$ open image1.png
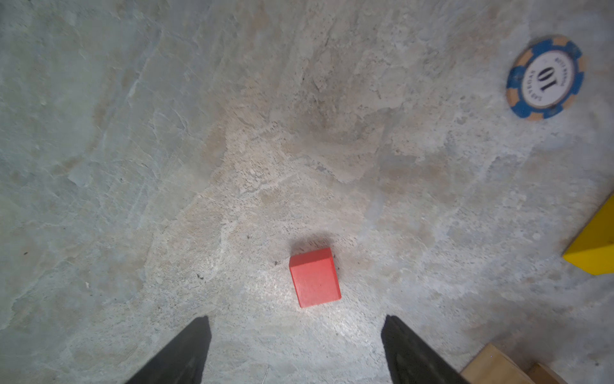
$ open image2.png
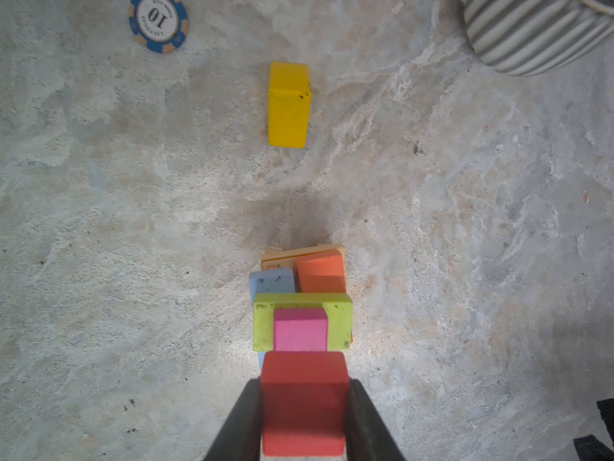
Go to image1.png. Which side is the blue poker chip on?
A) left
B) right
B) right
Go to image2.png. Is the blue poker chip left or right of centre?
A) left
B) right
A) left
